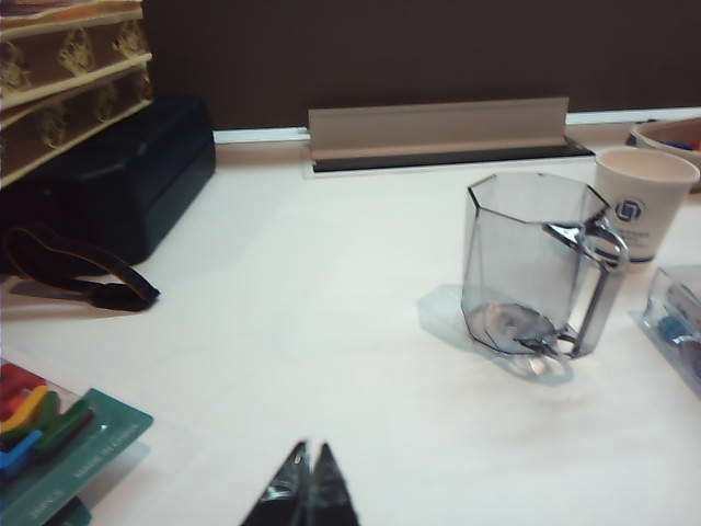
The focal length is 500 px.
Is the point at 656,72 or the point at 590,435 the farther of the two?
the point at 656,72

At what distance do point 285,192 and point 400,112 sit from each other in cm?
21.9

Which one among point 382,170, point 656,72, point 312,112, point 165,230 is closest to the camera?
point 165,230

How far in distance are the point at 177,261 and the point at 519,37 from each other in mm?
545

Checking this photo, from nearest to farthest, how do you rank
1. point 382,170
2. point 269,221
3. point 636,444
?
point 636,444, point 269,221, point 382,170

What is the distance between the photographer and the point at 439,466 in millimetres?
259

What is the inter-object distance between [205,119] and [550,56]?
1.580ft

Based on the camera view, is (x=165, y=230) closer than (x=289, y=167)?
Yes

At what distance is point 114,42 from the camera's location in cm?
45.6

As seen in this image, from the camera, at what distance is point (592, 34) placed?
2.278 ft

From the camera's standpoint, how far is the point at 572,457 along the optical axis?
262 mm

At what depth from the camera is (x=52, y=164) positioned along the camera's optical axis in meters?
0.394

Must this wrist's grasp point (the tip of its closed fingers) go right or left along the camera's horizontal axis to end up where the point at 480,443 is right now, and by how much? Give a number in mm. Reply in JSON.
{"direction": "right", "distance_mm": 75}

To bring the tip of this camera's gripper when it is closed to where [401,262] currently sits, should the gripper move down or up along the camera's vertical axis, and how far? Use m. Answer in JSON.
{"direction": "up", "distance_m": 0.039}

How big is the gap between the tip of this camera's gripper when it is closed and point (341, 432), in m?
0.192

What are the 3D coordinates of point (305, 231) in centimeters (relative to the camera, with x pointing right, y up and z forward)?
(-5.4, 3.2, 48.5)

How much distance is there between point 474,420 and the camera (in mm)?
285

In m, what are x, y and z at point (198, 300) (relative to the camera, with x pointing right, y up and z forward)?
(-0.126, -0.029, 0.389)

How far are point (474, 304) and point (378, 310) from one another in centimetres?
7.8

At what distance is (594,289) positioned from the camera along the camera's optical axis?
283 millimetres

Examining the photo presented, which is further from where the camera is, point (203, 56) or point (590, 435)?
point (203, 56)

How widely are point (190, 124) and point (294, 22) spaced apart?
22.0 cm

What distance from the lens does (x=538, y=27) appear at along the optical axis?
0.680m

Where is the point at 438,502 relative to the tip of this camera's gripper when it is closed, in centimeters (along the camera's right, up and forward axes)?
(4.7, -7.7, 14.7)

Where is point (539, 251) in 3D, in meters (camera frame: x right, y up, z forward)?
(0.100, 0.007, 0.277)

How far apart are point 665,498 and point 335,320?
219 mm

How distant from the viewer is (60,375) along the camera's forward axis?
12.65 inches
